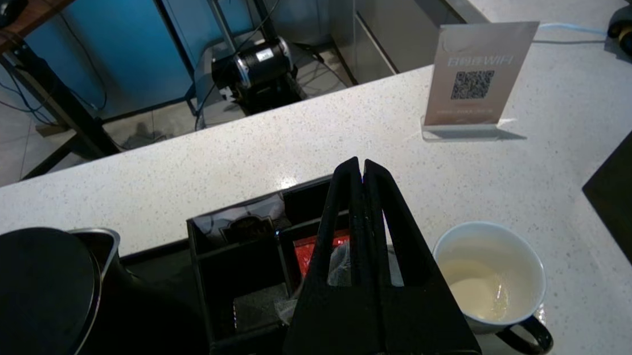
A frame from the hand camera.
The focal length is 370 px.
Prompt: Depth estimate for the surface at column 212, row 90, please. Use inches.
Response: 60.2 inches

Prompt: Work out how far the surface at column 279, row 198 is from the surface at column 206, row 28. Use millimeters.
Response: 1463 millimeters

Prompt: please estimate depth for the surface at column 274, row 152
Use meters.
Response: 0.525 meters

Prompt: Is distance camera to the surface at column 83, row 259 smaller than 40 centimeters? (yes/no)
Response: Yes

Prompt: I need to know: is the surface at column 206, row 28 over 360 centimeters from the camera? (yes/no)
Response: No

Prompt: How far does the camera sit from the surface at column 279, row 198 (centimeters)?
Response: 36.3 centimeters

